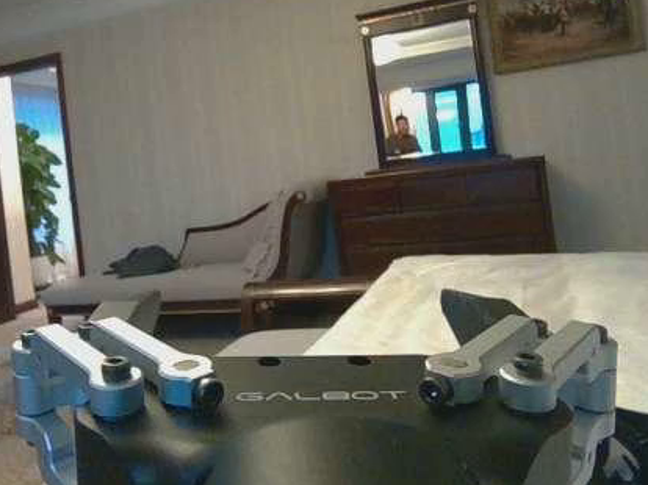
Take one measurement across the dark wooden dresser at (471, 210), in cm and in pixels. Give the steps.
Real size ≈ 111.0 cm
Edge pixels: (335, 228), (549, 201)
Apparent size = √((549 - 335)² + (228 - 201)²) = 216 px
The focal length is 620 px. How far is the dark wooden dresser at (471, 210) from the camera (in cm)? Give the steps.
Distance = focal length × real size / apparent size = 620 × 111.0 / 216 = 318.6 cm
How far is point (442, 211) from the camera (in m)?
3.24
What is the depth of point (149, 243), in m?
4.38
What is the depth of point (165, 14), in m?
4.33
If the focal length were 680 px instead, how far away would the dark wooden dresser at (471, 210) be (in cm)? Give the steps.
Distance = focal length × real size / apparent size = 680 × 111.0 / 216 = 349.4 cm
